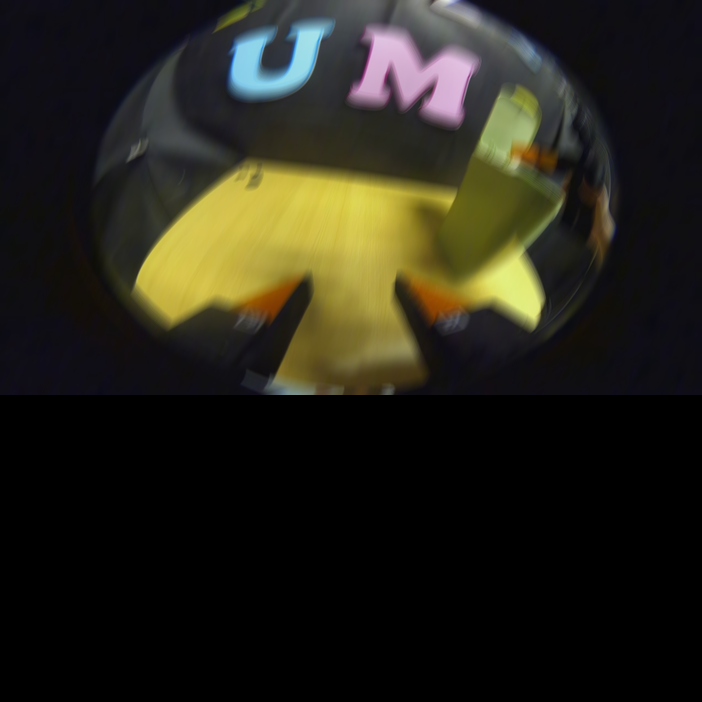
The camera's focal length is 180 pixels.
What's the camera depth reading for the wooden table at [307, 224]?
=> About 0.432 meters
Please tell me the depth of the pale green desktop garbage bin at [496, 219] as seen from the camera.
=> About 0.219 meters
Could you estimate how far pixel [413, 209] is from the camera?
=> About 0.555 meters
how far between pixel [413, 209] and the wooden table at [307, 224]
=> About 0.342 meters
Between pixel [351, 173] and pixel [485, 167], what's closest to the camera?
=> Pixel [485, 167]
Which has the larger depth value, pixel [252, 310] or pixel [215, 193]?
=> Pixel [215, 193]
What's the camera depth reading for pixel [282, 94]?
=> About 0.401 meters
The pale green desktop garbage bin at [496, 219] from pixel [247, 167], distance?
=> About 0.848 meters
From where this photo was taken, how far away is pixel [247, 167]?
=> About 0.655 meters
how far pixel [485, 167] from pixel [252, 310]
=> About 0.385 meters
